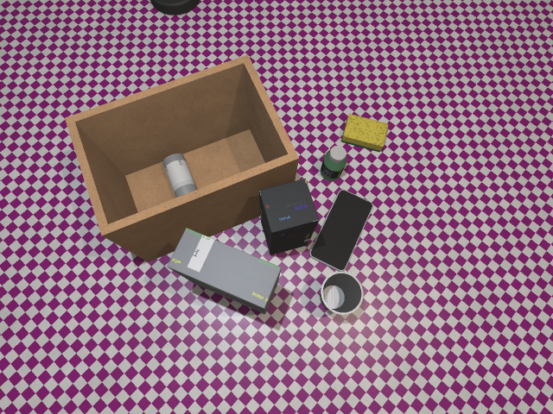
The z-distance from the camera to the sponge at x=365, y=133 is 80.4 cm.
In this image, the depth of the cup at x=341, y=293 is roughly 72.9 cm.
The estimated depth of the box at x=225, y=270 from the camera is 53.5 cm.
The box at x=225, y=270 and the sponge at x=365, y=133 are 44.2 cm apart.
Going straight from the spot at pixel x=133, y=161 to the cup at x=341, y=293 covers 47.6 cm.
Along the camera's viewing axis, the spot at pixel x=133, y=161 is 75.6 cm out.
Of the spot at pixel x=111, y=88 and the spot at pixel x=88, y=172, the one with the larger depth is the spot at pixel x=111, y=88.
